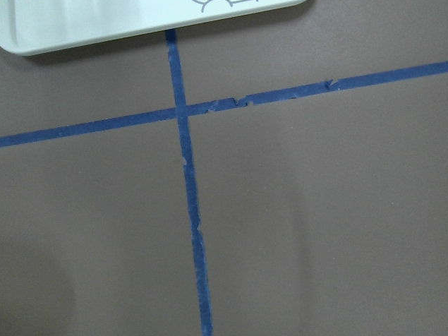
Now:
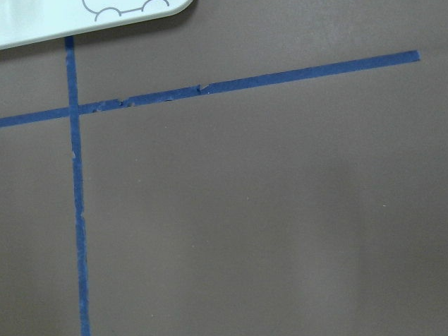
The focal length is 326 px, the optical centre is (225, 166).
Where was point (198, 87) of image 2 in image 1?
[326, 83]
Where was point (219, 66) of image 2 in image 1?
[348, 59]
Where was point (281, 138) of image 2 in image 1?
[425, 136]
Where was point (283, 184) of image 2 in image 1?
[431, 186]
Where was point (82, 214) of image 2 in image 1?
[199, 228]
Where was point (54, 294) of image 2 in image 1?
[170, 320]
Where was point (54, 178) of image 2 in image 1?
[163, 188]
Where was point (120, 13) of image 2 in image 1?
[232, 3]
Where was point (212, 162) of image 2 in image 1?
[348, 164]
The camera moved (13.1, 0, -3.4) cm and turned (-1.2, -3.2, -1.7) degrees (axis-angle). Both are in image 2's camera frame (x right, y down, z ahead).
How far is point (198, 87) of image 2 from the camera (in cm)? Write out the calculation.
In image 1: (326, 83)
Lens distortion: small
Corrected for the turn = (326, 83) rotated by (1.2, 3.2, 1.7) degrees = (350, 77)
Disparity in x = 350 − 198 = 152 px
Pixels from centre = 350 − 225 = 125 px
Depth = (focal length × move right − pixels from centre × move ahead) ÷ disparity = (326 × 13.1 − 125 × (-3.4)) ÷ 152 = (4270.6 − (-425)) ÷ 152 = 4695.6 ÷ 152 = 30.9 cm
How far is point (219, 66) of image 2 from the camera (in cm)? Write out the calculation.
In image 1: (348, 59)
Lens distortion: small
Corrected for the turn = (348, 59) rotated by (1.2, 3.2, 1.7) degrees = (374, 53)
Disparity in x = 374 − 219 = 155 px
Pixels from centre = 374 − 225 = 149 px
Depth = (focal length × move right − pixels from centre × move ahead) ÷ disparity = (326 × 13.1 − 149 × (-3.4)) ÷ 155 = (4270.6 − (-506.6)) ÷ 155 = 4777.2 ÷ 155 = 30.8 cm
